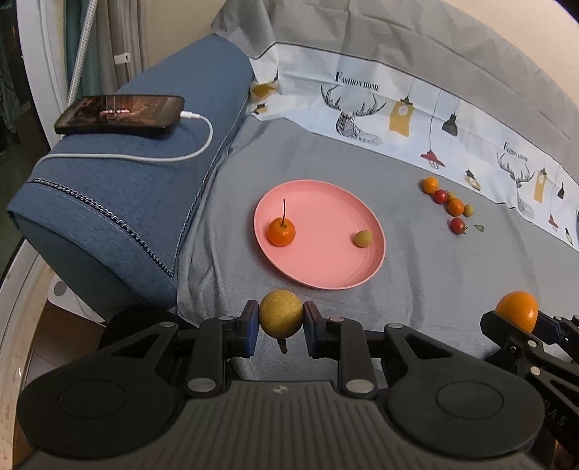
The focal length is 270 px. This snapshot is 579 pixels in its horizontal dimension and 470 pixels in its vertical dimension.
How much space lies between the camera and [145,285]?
235 mm

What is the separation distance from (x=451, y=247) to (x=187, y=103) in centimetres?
51.5

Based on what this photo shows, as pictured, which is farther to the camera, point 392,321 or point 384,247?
point 384,247

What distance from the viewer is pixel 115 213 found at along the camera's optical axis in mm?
205

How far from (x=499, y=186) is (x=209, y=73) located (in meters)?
0.822

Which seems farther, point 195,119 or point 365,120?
point 365,120

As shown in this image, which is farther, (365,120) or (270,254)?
(365,120)

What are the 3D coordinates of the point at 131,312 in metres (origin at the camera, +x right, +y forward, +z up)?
(-0.164, 0.251, -0.077)

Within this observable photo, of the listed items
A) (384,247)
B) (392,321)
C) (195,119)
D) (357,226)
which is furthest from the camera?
(357,226)

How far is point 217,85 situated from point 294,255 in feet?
1.033

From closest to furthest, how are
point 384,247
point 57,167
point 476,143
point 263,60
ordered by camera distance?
point 57,167 → point 384,247 → point 263,60 → point 476,143

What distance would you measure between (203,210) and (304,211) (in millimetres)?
157

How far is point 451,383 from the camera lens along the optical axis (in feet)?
0.175

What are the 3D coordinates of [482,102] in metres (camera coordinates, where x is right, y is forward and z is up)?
(0.613, 0.569, 0.430)

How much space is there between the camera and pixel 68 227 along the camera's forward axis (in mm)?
173

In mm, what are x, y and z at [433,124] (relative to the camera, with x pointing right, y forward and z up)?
(443, 645, 345)

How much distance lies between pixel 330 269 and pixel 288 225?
0.280ft

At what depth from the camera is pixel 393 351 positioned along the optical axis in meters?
0.081

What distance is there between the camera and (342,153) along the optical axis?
55.7cm

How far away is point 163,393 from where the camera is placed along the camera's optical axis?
53mm

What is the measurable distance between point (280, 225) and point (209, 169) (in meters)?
0.152

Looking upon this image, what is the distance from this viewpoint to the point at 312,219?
0.417 metres

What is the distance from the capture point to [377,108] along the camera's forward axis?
2.095 ft
